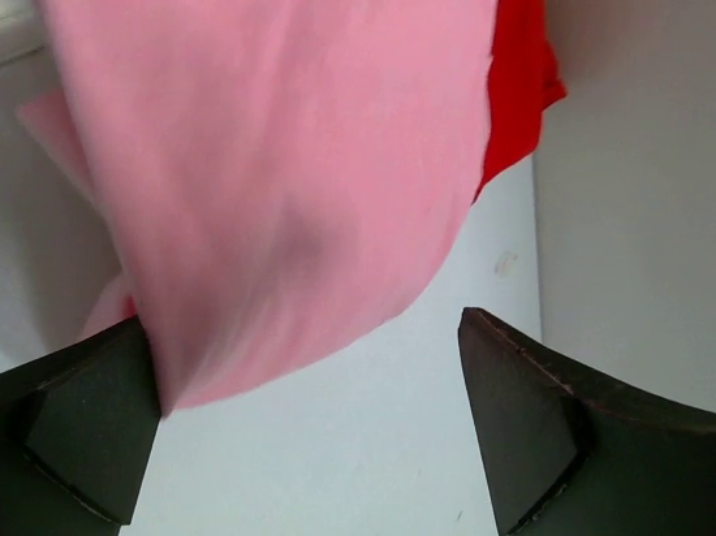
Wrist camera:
Between the point at (281, 502) and the point at (56, 366), the one that comes first in depth is the point at (56, 366).
Measured from the camera, the point at (596, 20) is 13.0 in away.
With the point at (44, 77) set to zero depth, the point at (654, 65) sits at 6.4 in.
A straight line from the point at (596, 20) to the point at (56, 366) would be 14.3 in long.
From where the picture was taken, the point at (534, 164) is about 16.5 in away.
